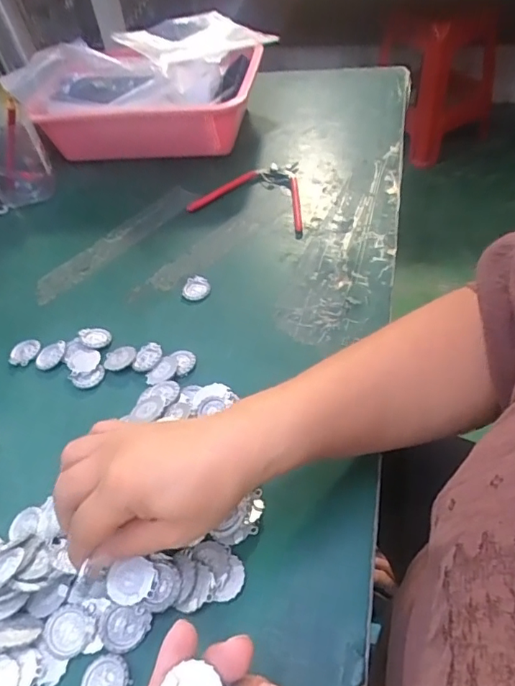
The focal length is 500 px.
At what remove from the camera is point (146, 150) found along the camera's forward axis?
64.8cm

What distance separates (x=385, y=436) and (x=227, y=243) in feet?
1.003

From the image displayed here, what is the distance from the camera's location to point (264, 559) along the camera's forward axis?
1.060 ft

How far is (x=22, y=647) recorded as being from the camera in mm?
293

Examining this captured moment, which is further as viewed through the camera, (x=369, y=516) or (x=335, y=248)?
(x=335, y=248)

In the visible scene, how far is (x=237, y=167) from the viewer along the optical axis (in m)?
0.682

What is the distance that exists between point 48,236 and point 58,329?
176 mm

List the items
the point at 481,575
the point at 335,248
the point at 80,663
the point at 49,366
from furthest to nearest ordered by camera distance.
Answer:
the point at 335,248
the point at 49,366
the point at 80,663
the point at 481,575

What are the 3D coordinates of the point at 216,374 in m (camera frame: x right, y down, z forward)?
(-0.035, 0.027, 0.433)

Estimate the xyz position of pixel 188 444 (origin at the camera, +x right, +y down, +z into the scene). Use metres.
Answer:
(-0.037, 0.055, 0.269)

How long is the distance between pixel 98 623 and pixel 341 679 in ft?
0.475

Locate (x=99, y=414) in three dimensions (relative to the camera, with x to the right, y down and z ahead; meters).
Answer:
(-0.132, 0.060, 0.418)

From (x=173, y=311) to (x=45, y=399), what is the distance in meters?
0.140

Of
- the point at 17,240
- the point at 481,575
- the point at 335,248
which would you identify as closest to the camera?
the point at 481,575

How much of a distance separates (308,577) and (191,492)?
0.110 metres

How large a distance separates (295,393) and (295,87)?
25.73 inches

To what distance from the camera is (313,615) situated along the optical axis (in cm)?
29.8

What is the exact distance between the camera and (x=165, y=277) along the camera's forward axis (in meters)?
0.518

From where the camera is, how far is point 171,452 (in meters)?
0.264

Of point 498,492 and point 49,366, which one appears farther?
point 49,366

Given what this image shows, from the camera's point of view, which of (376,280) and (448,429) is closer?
(448,429)

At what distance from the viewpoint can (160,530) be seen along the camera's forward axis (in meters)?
0.266

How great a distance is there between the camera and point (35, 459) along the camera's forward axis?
396mm
